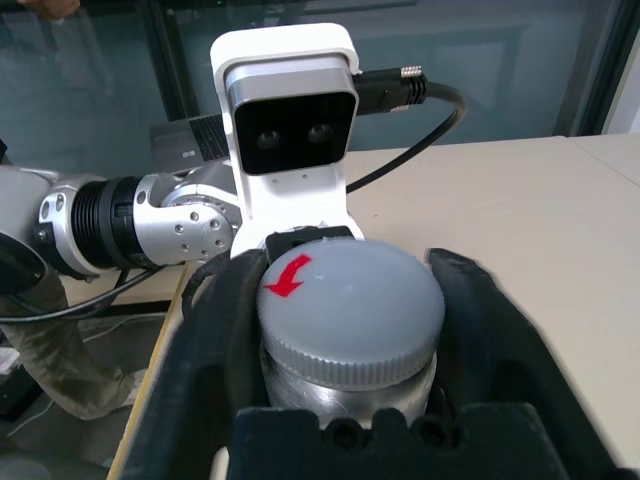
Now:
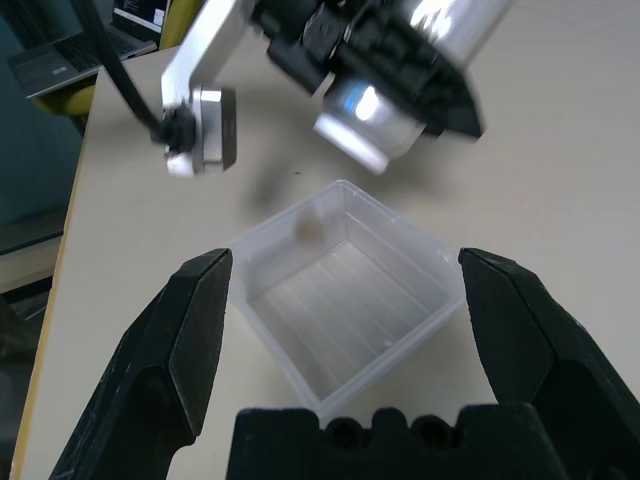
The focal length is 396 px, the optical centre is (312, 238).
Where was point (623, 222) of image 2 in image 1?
out of view
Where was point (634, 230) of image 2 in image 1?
out of view
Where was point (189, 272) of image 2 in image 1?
on the gripper
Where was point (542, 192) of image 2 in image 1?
out of view
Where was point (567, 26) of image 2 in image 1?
out of view
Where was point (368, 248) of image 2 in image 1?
out of view
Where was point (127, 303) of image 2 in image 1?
out of view
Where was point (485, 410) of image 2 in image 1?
on the gripper
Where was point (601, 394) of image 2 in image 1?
on the gripper
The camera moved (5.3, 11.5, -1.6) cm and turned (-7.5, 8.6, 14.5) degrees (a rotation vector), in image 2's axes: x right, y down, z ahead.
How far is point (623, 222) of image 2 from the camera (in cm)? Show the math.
Match in image 1: out of view, so can't triangulate
Depth ≈ 25.2 cm
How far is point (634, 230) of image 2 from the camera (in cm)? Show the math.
Match in image 1: out of view, so can't triangulate
Depth ≈ 24.6 cm
